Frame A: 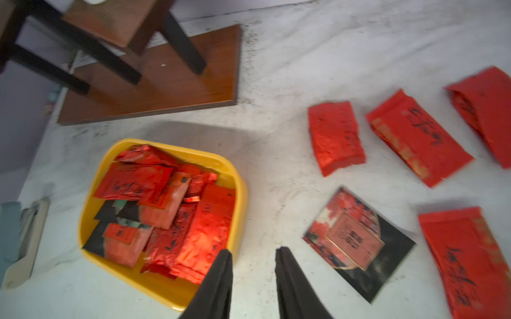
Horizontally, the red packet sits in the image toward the right.
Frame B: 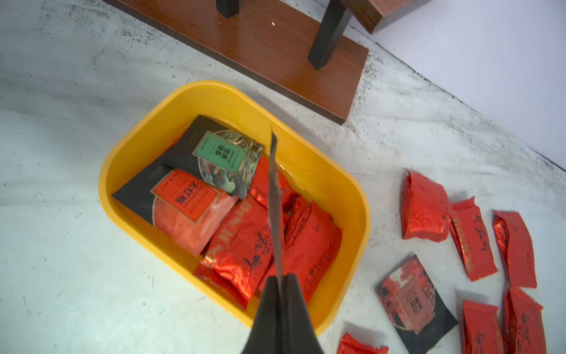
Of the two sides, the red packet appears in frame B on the right.
